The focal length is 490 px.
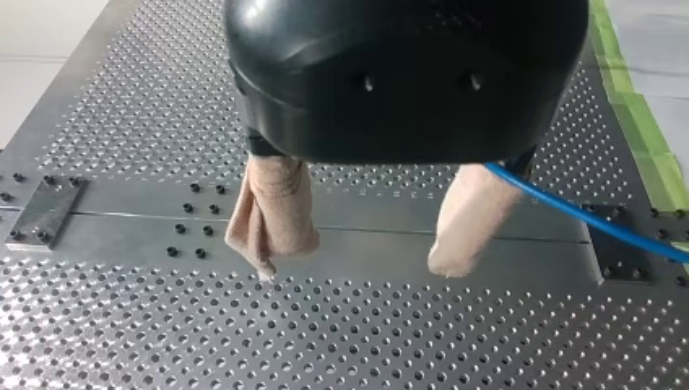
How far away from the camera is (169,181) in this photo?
1.928 ft

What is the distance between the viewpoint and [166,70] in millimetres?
722

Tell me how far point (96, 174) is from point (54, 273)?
13.8 cm

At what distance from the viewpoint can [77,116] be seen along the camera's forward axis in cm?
65.9

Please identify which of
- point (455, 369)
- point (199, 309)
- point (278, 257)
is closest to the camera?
point (455, 369)

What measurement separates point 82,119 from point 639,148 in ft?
2.37

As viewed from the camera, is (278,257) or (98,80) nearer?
(278,257)

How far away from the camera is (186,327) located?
47.1cm

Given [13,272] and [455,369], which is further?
[13,272]

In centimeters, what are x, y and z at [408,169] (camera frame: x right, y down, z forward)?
(7.1, -4.9, 60.2)

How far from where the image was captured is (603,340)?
0.47 m

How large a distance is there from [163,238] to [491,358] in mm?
358

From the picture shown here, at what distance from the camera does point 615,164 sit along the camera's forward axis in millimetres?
611

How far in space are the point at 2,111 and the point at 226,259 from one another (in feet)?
1.39

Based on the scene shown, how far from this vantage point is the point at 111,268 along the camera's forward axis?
1.678 ft

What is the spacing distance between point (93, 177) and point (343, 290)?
1.096ft

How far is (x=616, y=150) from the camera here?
24.63 inches

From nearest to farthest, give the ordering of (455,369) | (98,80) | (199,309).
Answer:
(455,369), (199,309), (98,80)

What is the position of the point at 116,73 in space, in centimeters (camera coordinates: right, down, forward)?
(-33.8, -19.7, 71.5)

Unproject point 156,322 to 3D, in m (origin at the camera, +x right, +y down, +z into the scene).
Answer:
(-0.185, 0.107, 0.474)

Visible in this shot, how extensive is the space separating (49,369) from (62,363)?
1.2cm

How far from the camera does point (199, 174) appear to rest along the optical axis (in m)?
0.59

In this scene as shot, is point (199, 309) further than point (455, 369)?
Yes
